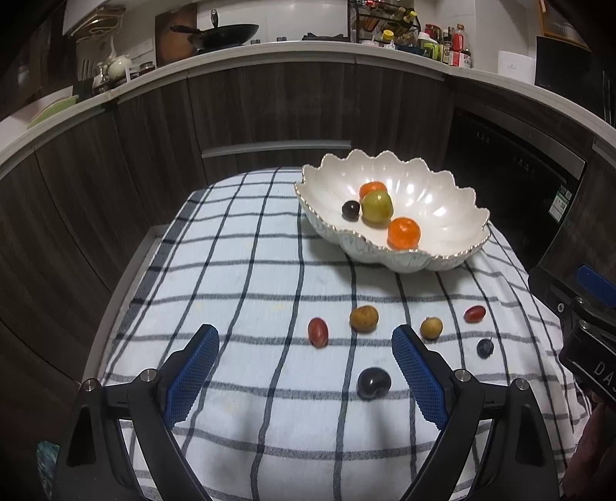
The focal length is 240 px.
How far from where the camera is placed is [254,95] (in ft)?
2.178

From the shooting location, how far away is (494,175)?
0.523 meters

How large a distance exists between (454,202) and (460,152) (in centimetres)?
57.7

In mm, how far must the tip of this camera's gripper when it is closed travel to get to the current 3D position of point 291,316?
112

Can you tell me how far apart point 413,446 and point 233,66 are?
3.232 ft

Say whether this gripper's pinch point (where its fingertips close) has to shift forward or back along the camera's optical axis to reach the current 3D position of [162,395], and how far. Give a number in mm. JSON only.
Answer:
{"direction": "back", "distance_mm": 73}

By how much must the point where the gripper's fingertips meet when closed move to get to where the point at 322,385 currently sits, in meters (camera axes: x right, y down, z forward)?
(0.015, 0.073, 0.055)

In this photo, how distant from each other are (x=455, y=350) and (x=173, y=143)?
104.6 centimetres

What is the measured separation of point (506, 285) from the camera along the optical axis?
236 mm

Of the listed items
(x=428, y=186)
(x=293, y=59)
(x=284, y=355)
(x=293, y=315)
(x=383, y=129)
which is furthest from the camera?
(x=383, y=129)

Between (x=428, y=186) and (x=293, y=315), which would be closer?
(x=293, y=315)

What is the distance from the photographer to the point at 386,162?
0.397 meters

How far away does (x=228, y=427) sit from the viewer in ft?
0.509

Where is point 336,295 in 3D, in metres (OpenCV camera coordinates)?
(0.035, 0.037, 0.258)

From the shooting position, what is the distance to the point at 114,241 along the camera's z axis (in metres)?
0.744

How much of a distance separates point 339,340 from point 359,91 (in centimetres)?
82.4

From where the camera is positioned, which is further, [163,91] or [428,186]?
[163,91]

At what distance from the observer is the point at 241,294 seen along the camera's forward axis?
259mm

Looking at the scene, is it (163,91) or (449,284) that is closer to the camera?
(449,284)

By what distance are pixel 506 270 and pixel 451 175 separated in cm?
18.7

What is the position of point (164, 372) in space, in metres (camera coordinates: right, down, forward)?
(-0.050, 0.039, 0.067)

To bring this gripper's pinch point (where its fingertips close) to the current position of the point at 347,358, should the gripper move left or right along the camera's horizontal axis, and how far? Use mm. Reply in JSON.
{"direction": "right", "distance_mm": 40}

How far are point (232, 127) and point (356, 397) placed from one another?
0.892m

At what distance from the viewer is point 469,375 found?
0.063m

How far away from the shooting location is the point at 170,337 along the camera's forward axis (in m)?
0.215

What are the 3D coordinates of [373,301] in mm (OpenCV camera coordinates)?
(76, 43, 251)

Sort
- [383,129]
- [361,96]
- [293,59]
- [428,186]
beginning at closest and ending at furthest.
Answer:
[428,186] < [293,59] < [361,96] < [383,129]
